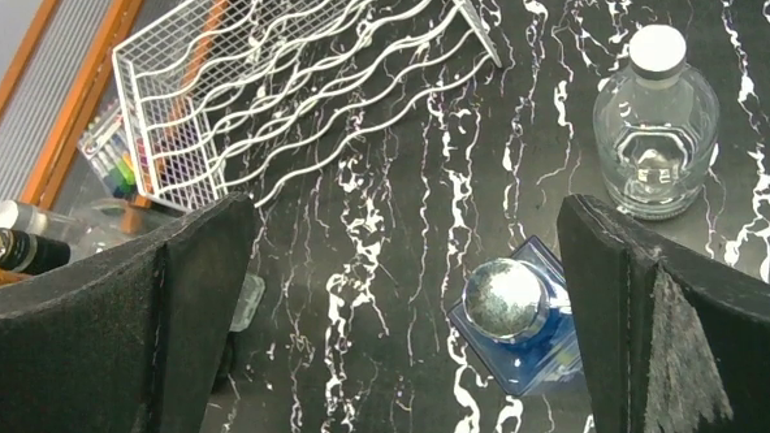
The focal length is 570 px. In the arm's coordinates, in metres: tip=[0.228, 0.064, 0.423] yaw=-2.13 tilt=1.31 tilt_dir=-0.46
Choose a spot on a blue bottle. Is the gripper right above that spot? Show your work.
Blue bottle: at (510, 315)
Going straight down, the gripper lands at: (501, 274)
Error right in the image ≈ 0.003 m
Error up in the image ≈ -0.017 m
Image right, in the arm's axes = (cos(yaw), sin(yaw)) = (cos(-2.13), sin(-2.13)) = (-0.531, -0.848)
Image up, in the arm's axes = (-sin(yaw), cos(yaw)) = (0.848, -0.531)
Move = error right * image right + error up * image up = 0.003 * (-0.531, -0.848) + (-0.017) * (0.848, -0.531) = (-0.016, 0.006) m
Goal = tip + move = (0.228, 0.064) + (-0.016, 0.006) = (0.212, 0.070) m
Distance to move = sqrt((-0.016)^2 + 0.006^2) = 0.017 m
Lined up (within 0.02 m)? 0.017 < 0.02, so yes
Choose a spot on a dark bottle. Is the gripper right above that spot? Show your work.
Dark bottle: at (16, 250)
Going straight down, the gripper lands at: (501, 274)
Error right in the image ≈ -0.359 m
Error up in the image ≈ 0.048 m
Image right, in the arm's axes = (cos(yaw), sin(yaw)) = (cos(-2.13), sin(-2.13)) = (-0.531, -0.848)
Image up, in the arm's axes = (-sin(yaw), cos(yaw)) = (0.848, -0.531)
Move = error right * image right + error up * image up = -0.359 * (-0.531, -0.848) + 0.048 * (0.848, -0.531) = (0.231, 0.279) m
Goal = tip + move = (0.228, 0.064) + (0.231, 0.279) = (0.459, 0.343) m
Distance to move = sqrt(0.231^2 + 0.279^2) = 0.362 m
Lined up (within 0.02 m)? 0.362 >= 0.02, so no
